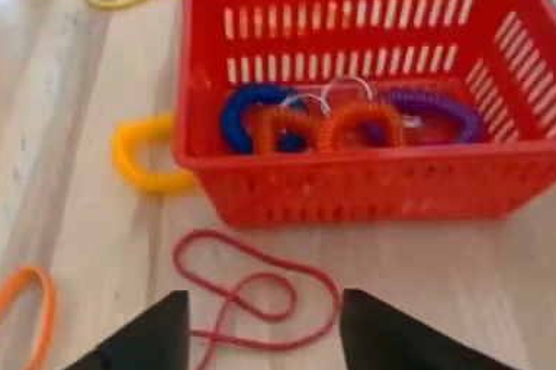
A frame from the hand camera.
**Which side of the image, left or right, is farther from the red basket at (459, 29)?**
Left.

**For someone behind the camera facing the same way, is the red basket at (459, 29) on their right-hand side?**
Yes.

